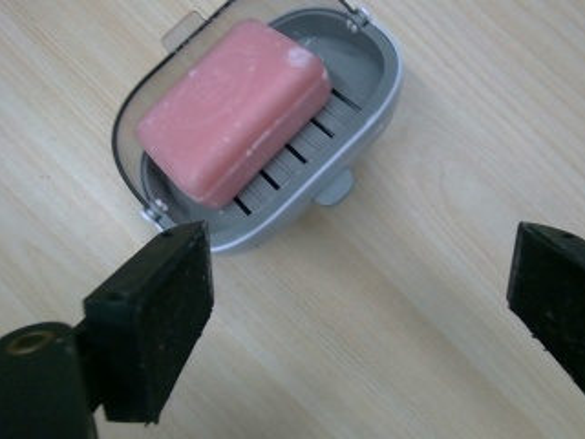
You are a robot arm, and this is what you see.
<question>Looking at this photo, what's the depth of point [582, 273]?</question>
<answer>7 centimetres.</answer>
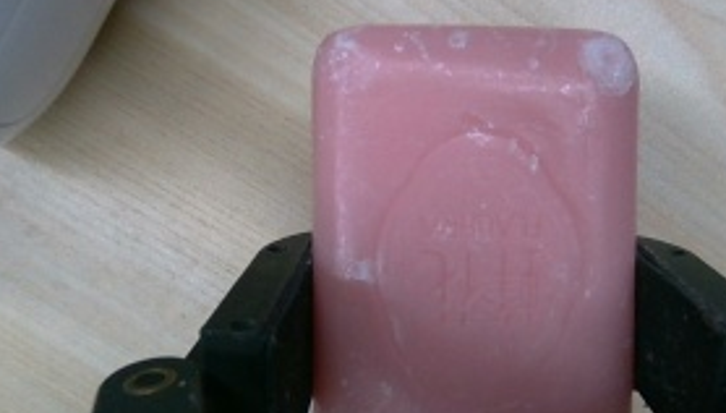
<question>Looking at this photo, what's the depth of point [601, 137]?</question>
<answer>8 centimetres.</answer>
